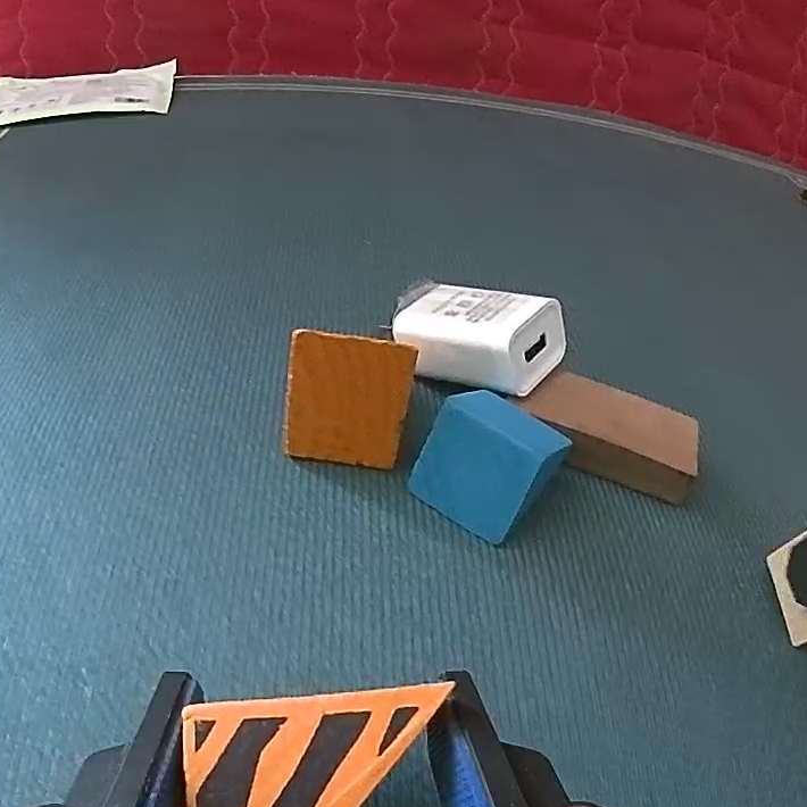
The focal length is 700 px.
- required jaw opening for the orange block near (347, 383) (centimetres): 3
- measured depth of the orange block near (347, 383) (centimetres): 17
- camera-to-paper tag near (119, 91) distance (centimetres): 41
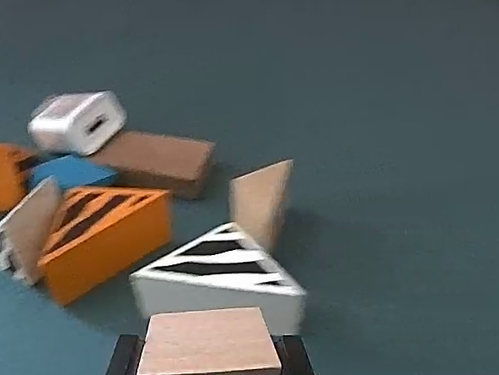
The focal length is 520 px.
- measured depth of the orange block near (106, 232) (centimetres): 20
